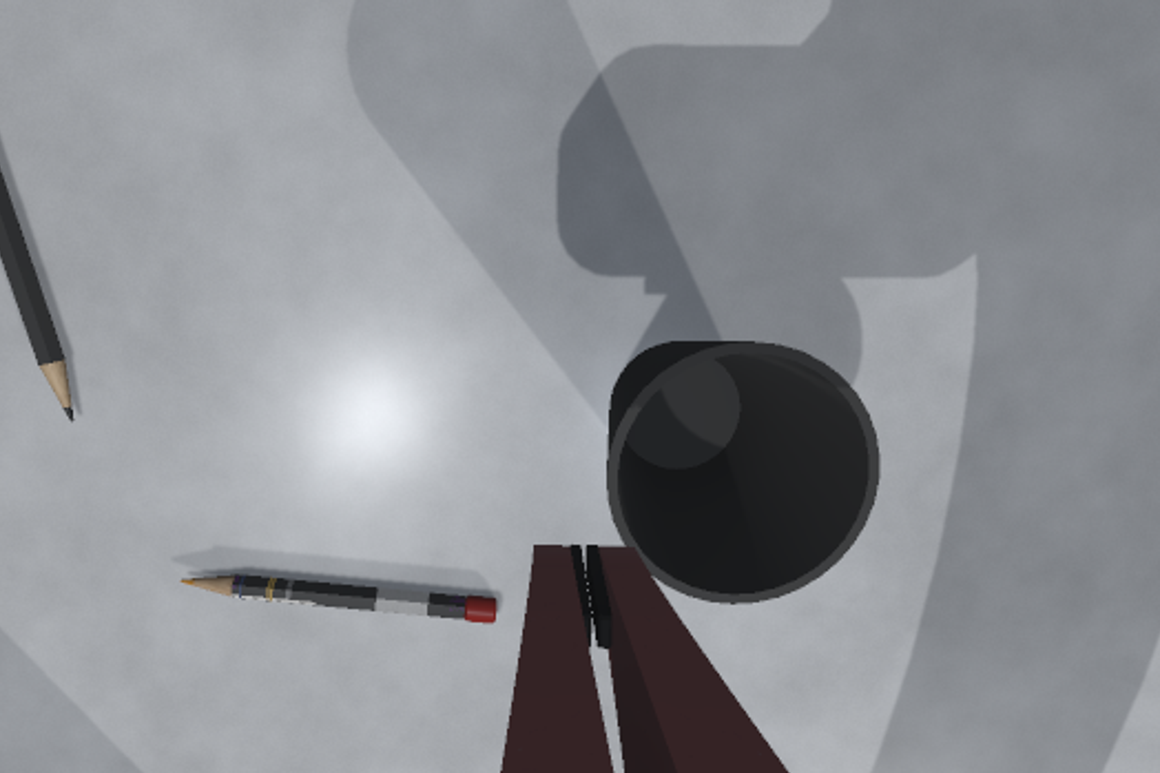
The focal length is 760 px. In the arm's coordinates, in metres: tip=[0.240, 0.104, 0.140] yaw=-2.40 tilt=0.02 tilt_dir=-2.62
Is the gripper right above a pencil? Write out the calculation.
Pencil: at (350, 596)
Going straight down, the gripper lands at: (549, 396)
Gap right in the image ≈ -0.077 m
Gap up in the image ≈ -0.080 m
Image right, in the arm's axes = (cos(yaw), sin(yaw)) = (cos(-2.40), sin(-2.40)) = (-0.737, -0.675)
Image up, in the arm's axes = (-sin(yaw), cos(yaw)) = (0.675, -0.737)
Move = gap right * image right + gap up * image up = -0.077 * (-0.737, -0.675) + (-0.080) * (0.675, -0.737) = (0.003, 0.111) m
New position = tip + move = (0.240, 0.104) + (0.003, 0.111) = (0.243, 0.215) m
Distance to move = sqrt(0.003^2 + 0.111^2) = 0.111 m
Lined up (within 0.02 m)? 0.111 >= 0.02, so no
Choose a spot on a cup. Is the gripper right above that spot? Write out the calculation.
Cup: at (738, 468)
Going straight down, the gripper lands at: (549, 396)
Gap right in the image ≈ 0.068 m
Gap up in the image ≈ -0.022 m
Image right, in the arm's axes = (cos(yaw), sin(yaw)) = (cos(-2.40), sin(-2.40)) = (-0.737, -0.675)
Image up, in the arm's axes = (-sin(yaw), cos(yaw)) = (0.675, -0.737)
Move = gap right * image right + gap up * image up = 0.068 * (-0.737, -0.675) + (-0.022) * (0.675, -0.737) = (-0.065, -0.030) m
New position = tip + move = (0.240, 0.104) + (-0.065, -0.030) = (0.175, 0.074) m
Distance to move = sqrt((-0.065)^2 + (-0.030)^2) = 0.072 m
Lined up (within 0.02 m)? 0.072 >= 0.02, so no
